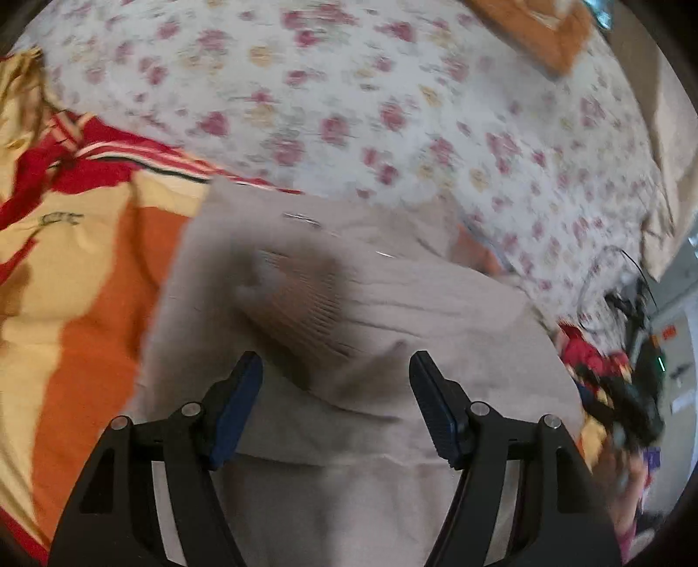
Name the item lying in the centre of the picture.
A rumpled grey garment or cloth
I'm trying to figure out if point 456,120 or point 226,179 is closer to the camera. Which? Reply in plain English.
Looks like point 226,179.
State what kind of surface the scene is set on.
It looks like a bed or similar soft surface covered with patterned fabrics.
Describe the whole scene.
A rumpled grey garment or cloth lies in the middle, with black gripper fingers in front of it. Behind it is a white fabric with pink flowers, and on the left is a yellow, orange and red cloth. On the right, a hand is near another dark device.
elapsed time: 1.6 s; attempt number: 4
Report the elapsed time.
1.6 s
